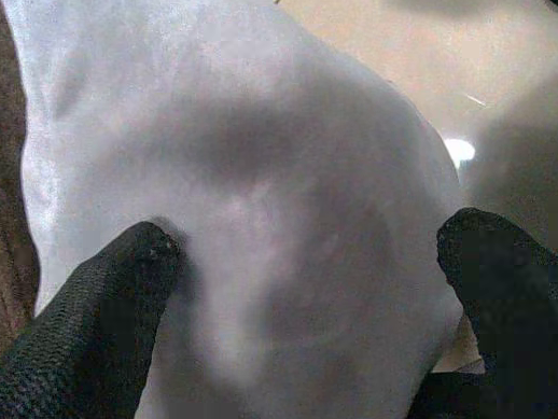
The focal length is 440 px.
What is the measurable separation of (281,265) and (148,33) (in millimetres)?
64

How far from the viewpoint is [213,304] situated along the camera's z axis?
0.10 meters

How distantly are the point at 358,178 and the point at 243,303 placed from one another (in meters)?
0.04

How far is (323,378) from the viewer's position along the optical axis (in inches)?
4.59

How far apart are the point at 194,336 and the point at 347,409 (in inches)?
1.97

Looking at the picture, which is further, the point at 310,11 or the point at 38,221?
the point at 310,11

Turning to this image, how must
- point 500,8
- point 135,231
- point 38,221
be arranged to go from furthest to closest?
1. point 500,8
2. point 38,221
3. point 135,231

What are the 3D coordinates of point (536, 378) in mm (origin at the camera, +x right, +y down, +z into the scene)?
(41, 27, 70)

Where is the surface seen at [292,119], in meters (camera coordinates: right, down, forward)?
(0.003, -0.022, 0.106)

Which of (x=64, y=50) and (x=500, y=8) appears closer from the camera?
(x=64, y=50)

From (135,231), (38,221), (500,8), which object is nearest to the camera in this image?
(135,231)

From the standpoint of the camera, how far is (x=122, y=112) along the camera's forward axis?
4.11 inches

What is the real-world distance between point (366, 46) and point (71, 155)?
442 mm

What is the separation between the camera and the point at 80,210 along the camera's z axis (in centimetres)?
11.0

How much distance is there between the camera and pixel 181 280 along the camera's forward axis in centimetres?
10.6

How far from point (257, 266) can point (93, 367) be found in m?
0.05

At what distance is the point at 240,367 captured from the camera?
10.7cm

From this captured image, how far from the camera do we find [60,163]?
0.11 meters

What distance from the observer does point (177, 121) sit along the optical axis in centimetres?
10.2

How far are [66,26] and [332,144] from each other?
0.07 m

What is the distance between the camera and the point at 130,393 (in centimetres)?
7.3

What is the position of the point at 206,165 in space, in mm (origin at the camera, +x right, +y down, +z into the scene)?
(-17, -10, 103)

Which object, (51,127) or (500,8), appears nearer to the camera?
(51,127)
